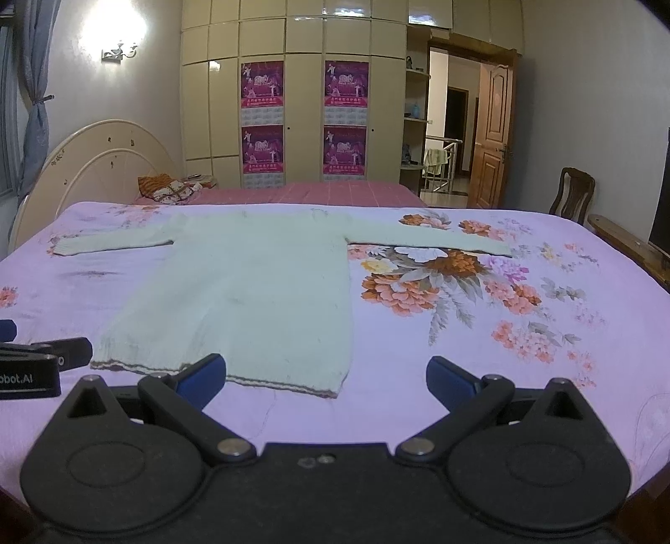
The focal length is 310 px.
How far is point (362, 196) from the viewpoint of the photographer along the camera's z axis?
200.3cm

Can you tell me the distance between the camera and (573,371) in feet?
1.102

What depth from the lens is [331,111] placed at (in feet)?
8.300

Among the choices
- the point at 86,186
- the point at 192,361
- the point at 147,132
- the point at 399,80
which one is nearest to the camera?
the point at 192,361

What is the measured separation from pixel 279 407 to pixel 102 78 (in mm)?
2169

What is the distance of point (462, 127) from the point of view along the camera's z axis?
5.499 meters

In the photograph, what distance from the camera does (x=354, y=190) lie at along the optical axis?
211.2 cm

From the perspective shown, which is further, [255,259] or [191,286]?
[255,259]

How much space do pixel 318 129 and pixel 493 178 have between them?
6.364 feet

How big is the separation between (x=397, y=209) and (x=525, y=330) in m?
0.553

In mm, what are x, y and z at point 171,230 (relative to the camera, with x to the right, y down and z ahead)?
(-389, -141, 693)

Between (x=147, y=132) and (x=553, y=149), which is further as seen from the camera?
(x=553, y=149)

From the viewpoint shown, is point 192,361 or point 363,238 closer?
point 192,361

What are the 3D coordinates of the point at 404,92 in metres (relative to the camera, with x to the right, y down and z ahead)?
(0.702, -1.836, 2.456)

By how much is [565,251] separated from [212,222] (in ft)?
3.086

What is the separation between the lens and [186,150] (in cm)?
257.6

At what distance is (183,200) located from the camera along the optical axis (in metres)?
2.033

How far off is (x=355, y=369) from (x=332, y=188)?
1.986 meters

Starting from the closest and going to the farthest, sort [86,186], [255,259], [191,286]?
[191,286], [255,259], [86,186]

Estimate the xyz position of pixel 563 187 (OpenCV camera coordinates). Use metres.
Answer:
(2.039, -0.873, 2.054)

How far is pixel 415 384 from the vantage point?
1.113 feet

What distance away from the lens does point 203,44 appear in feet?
6.711

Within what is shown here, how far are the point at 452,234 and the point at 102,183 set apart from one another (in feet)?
6.138
